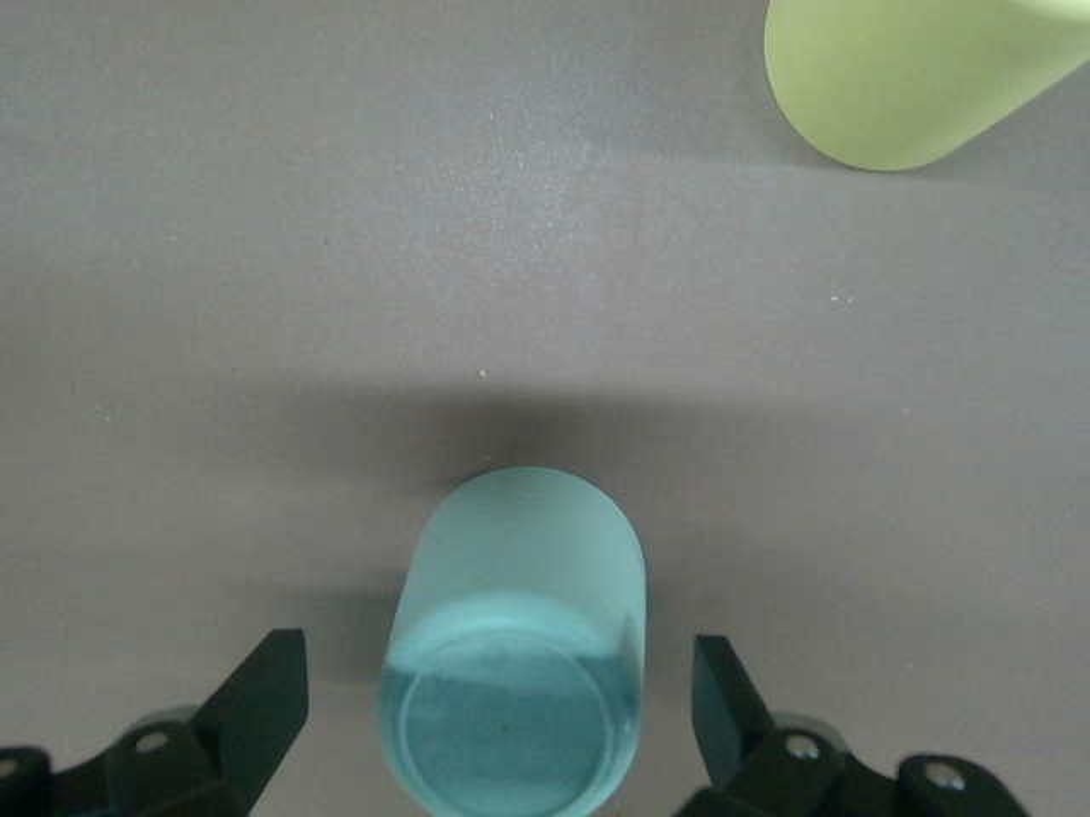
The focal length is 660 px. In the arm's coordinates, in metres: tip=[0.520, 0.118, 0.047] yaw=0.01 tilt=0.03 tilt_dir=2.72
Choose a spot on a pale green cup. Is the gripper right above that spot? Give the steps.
Pale green cup: at (515, 654)
Spot straight below the gripper: (505, 650)
Gap right in the image ≈ 0.004 m
Gap up in the image ≈ 0.015 m
Image right, in the arm's axes = (cos(yaw), sin(yaw)) = (cos(0.01), sin(0.01)) = (1.000, 0.010)
Image up, in the arm's axes = (-sin(yaw), cos(yaw)) = (-0.010, 1.000)
Move = gap right * image right + gap up * image up = 0.004 * (1.000, 0.010) + 0.015 * (-0.010, 1.000) = (0.004, 0.015) m
New position = tip + move = (0.520, 0.118) + (0.004, 0.015) = (0.524, 0.133) m
Distance to move = sqrt(0.004^2 + 0.015^2) = 0.016 m
Lined up (within 0.02 m)? 0.016 < 0.02, so yes
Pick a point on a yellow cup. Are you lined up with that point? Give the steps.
Yellow cup: at (912, 77)
Spot straight below the gripper: (505, 650)
Gap right in the image ≈ 0.095 m
Gap up in the image ≈ 0.136 m
Image right, in the arm's axes = (cos(yaw), sin(yaw)) = (cos(0.01), sin(0.01)) = (1.000, 0.010)
Image up, in the arm's axes = (-sin(yaw), cos(yaw)) = (-0.010, 1.000)
Move = gap right * image right + gap up * image up = 0.095 * (1.000, 0.010) + 0.136 * (-0.010, 1.000) = (0.094, 0.137) m
New position = tip + move = (0.520, 0.118) + (0.094, 0.137) = (0.614, 0.255) m
Distance to move = sqrt(0.094^2 + 0.137^2) = 0.166 m
Lined up (within 0.02 m)? 0.166 >= 0.02, so no
